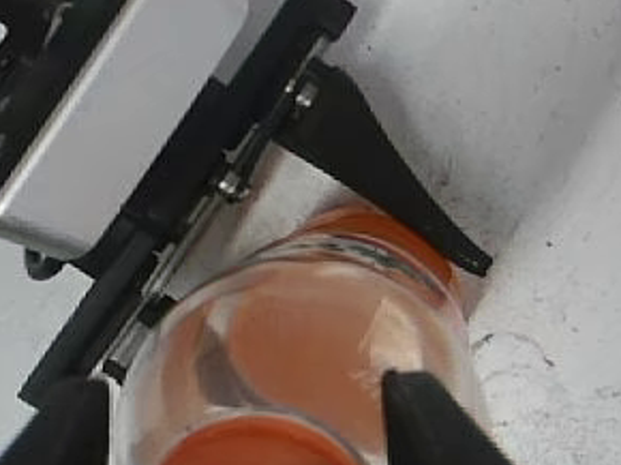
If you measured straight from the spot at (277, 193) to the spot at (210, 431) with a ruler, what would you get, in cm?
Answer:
23.2 centimetres
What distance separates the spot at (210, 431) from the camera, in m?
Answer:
0.114 metres
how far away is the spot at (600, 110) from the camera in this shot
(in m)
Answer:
0.322 metres
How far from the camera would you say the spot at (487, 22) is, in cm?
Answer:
32.6 centimetres
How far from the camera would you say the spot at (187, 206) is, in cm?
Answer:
26.7 centimetres
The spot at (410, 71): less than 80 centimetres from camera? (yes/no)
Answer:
yes
